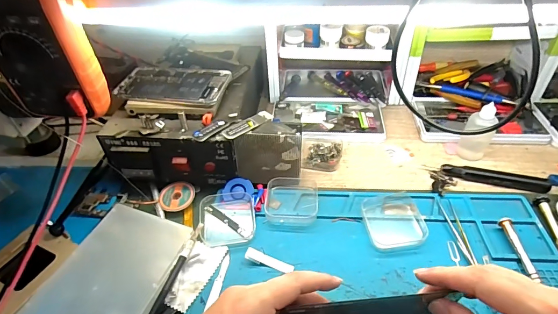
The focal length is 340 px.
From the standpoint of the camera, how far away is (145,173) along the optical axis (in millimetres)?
426

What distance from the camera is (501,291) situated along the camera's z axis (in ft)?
0.734

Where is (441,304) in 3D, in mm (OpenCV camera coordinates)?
(123, 112, 257)

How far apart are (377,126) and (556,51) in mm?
269

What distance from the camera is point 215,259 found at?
0.364 metres

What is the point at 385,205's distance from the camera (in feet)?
1.340

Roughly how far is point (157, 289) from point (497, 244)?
35.5cm

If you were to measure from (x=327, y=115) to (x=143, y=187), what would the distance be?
30.1cm

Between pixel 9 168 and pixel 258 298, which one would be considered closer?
pixel 258 298

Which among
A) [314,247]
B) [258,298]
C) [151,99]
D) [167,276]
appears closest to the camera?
[258,298]

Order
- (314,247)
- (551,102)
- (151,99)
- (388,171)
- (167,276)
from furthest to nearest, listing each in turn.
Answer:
(551,102) → (388,171) → (151,99) → (314,247) → (167,276)

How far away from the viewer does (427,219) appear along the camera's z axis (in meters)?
0.388

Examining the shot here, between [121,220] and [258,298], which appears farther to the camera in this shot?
[121,220]

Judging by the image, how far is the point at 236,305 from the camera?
0.237 m

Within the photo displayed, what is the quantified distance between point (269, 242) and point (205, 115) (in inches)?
6.54

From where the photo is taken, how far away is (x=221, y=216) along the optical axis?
1.315ft

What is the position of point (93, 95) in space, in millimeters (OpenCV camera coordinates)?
(-179, -59, 327)

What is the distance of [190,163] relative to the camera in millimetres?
413

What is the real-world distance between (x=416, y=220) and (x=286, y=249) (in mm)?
152

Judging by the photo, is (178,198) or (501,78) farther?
(501,78)

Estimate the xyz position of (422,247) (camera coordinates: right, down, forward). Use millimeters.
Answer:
(154, 97, 363)

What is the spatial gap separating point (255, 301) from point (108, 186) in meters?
0.305

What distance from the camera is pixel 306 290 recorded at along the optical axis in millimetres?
261
